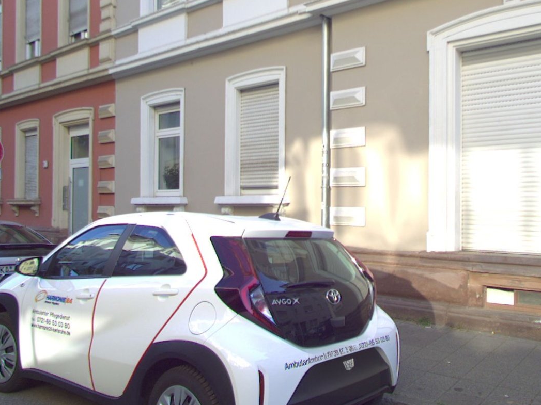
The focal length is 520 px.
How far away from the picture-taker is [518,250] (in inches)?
232

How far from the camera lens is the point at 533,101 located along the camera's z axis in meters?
5.82

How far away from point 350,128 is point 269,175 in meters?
1.91

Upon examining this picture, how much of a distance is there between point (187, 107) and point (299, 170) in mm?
2849

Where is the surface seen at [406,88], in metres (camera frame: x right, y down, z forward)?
(1.73, -1.41, 6.50)

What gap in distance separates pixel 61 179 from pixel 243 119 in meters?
5.94

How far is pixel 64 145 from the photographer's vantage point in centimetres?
1255

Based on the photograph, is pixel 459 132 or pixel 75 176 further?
pixel 75 176

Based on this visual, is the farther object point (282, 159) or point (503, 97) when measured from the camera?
point (282, 159)

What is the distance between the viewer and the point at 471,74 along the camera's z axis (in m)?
6.27

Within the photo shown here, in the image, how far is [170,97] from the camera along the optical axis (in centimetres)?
982

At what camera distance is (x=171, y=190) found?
1011 centimetres

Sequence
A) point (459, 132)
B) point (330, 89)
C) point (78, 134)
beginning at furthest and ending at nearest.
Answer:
point (78, 134) > point (330, 89) > point (459, 132)

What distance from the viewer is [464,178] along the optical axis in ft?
20.6

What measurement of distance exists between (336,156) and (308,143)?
0.70 meters

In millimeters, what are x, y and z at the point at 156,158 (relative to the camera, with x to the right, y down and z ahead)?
(-2293, -874, 10400)

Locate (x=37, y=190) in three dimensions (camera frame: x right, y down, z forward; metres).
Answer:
(-5.86, -0.31, 13.11)

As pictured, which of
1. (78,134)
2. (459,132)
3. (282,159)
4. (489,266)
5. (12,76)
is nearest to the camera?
(489,266)

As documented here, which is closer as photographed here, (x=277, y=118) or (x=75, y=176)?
(x=277, y=118)

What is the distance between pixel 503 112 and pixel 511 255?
162 centimetres

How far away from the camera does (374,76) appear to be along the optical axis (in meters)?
6.78

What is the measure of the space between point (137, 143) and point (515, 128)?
7.16 m

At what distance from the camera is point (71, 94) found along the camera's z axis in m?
12.1
